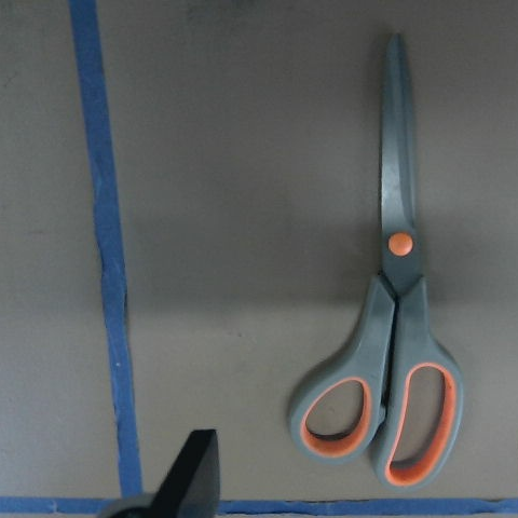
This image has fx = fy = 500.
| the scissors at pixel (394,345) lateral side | right |
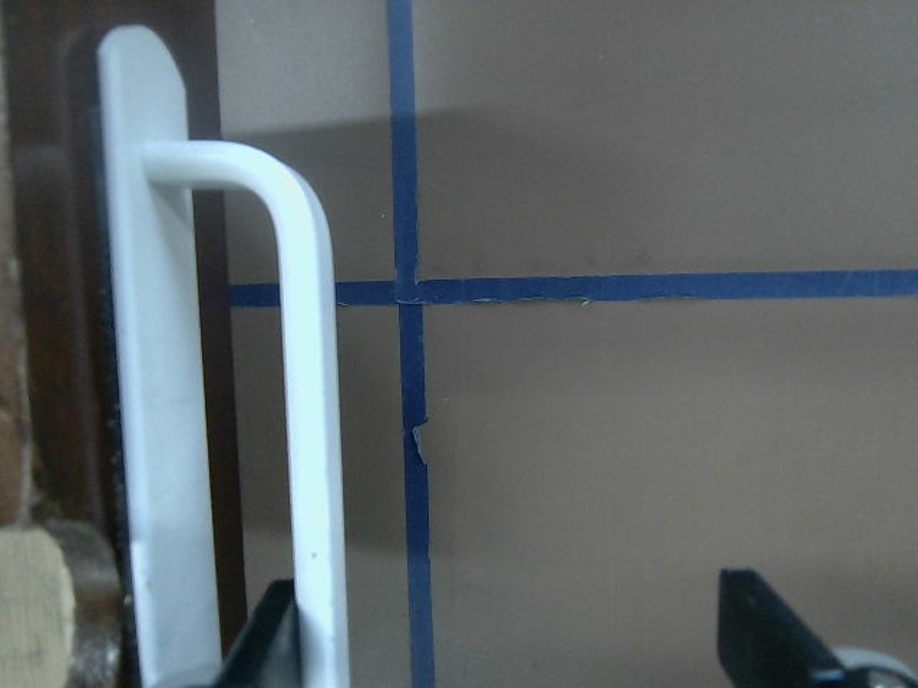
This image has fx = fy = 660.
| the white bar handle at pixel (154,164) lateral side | left |
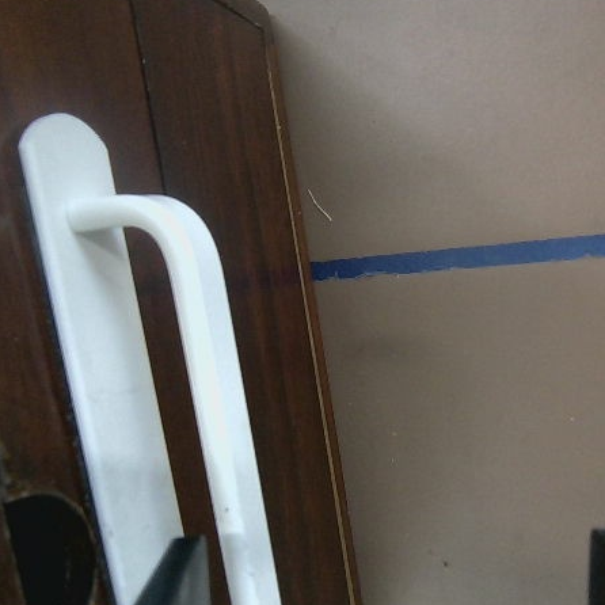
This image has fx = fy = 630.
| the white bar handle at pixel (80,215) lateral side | left |
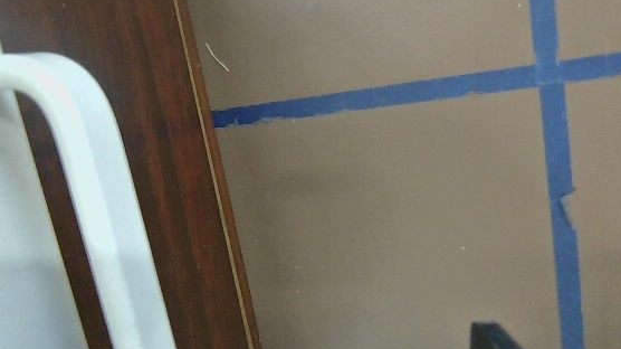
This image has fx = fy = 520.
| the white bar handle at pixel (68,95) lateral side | left |
